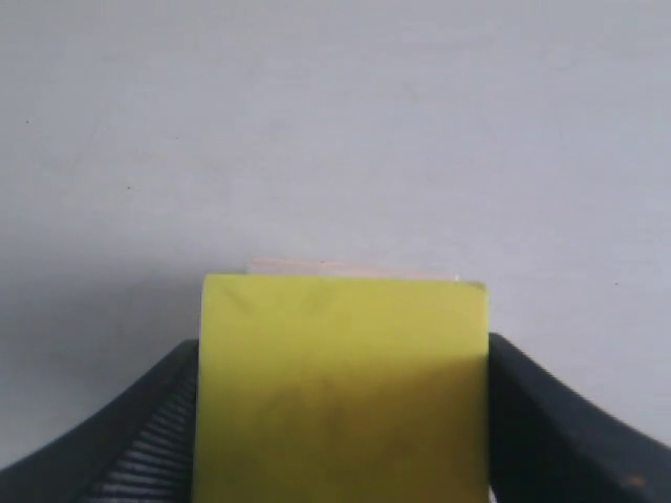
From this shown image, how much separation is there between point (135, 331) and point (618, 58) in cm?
29.7

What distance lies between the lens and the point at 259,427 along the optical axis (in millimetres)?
97

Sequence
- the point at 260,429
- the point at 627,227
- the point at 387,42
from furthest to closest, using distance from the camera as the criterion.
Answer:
the point at 387,42 > the point at 627,227 > the point at 260,429

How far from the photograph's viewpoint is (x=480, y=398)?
98mm

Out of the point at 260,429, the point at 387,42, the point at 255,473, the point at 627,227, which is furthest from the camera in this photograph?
the point at 387,42

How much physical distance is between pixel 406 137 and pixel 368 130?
0.069 ft

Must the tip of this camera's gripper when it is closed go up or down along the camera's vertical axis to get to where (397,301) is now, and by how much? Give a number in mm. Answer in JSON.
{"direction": "up", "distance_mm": 20}

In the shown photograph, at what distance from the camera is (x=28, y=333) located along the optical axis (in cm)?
27.5

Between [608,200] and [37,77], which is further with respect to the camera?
[37,77]

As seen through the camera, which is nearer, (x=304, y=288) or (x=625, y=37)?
(x=304, y=288)

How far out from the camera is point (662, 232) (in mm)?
267

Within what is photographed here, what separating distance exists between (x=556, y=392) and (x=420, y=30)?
0.824ft

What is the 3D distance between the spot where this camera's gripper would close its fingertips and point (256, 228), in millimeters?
168

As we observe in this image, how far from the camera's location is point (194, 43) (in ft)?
0.98

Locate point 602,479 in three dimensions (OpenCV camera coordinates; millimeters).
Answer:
(32, 30, 63)

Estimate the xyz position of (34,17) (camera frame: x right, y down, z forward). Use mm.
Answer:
(-176, -126, 306)

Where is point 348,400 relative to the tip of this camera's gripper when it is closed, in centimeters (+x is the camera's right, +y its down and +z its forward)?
(0.1, -0.2, -2.3)

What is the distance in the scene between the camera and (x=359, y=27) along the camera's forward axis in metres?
0.29

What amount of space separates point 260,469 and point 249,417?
31 mm

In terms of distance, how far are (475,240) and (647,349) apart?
9.8 cm

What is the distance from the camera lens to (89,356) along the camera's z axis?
272mm

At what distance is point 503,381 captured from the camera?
9.3 centimetres

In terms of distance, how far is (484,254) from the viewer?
0.888 feet

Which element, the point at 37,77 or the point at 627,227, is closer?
the point at 627,227

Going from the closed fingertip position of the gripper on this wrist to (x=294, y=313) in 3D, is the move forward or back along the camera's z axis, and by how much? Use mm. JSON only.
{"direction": "back", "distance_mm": 20}

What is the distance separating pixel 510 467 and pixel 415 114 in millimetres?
222

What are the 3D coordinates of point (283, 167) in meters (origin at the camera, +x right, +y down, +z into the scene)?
(-0.027, -0.035, 0.284)
